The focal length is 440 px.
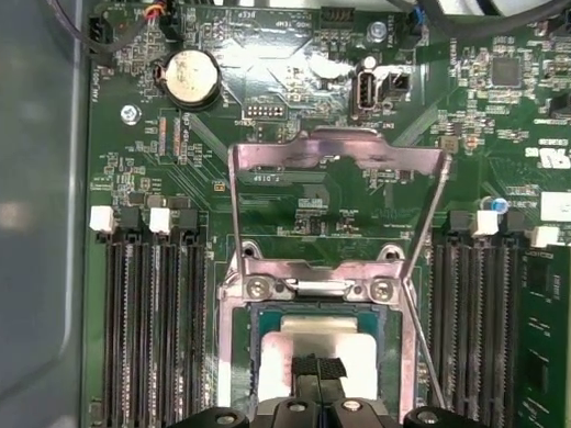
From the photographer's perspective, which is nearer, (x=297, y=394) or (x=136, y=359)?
(x=297, y=394)

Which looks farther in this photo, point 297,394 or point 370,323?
point 370,323

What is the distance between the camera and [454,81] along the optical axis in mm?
171

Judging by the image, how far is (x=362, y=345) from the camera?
164 millimetres

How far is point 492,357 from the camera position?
0.169m

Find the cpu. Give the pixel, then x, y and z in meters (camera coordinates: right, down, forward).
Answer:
(315, 339), at (0.011, 0.047, 0.164)

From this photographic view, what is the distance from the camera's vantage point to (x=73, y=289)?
16.5 centimetres

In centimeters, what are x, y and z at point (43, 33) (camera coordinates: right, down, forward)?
(-7.9, -5.9, 14.1)

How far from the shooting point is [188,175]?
17.1 cm

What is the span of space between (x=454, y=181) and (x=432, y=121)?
0.084 ft

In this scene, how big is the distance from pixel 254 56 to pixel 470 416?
0.165 m

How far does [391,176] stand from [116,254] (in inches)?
4.36

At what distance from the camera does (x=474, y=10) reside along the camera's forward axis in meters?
0.183

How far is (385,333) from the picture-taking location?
0.548 ft

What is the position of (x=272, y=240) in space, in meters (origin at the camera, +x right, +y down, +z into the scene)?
(-0.005, 0.011, 0.171)

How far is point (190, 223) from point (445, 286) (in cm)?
10.1

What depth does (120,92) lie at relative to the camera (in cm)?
17.0
